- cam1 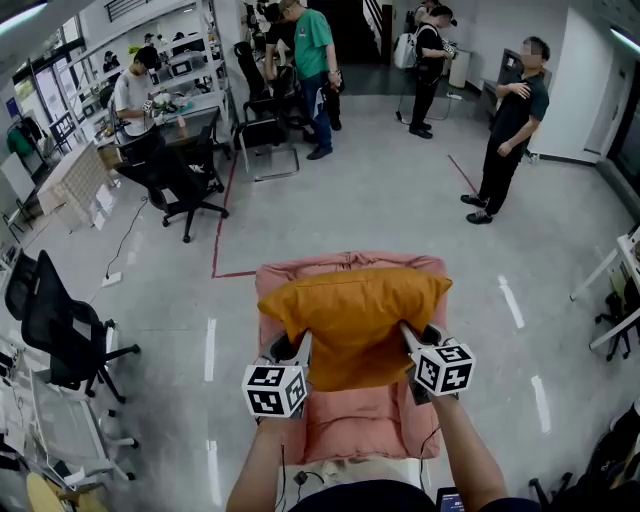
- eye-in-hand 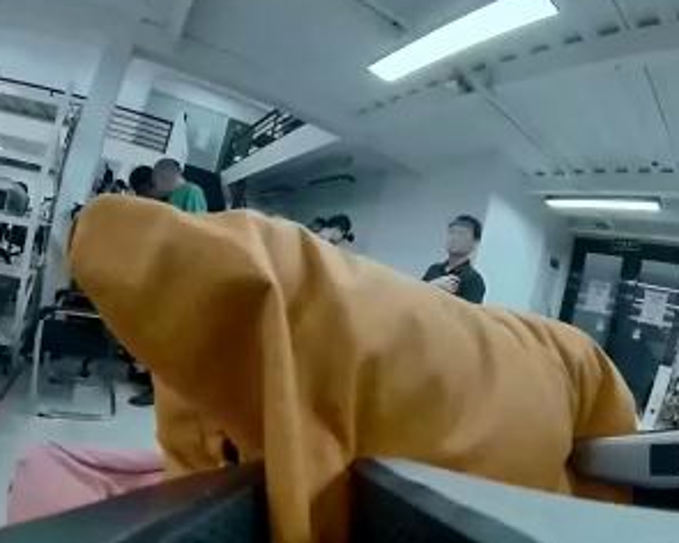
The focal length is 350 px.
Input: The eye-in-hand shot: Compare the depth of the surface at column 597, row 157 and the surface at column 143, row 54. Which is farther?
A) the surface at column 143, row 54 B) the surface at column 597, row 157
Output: B
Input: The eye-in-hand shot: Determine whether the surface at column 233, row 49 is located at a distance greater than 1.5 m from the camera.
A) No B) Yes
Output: B
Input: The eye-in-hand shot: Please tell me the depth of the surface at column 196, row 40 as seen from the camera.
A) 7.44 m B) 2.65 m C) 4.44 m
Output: B
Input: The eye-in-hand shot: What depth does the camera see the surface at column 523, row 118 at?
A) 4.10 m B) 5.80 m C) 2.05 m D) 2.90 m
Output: D
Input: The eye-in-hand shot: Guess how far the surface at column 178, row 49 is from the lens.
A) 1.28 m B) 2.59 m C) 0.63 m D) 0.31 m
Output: B
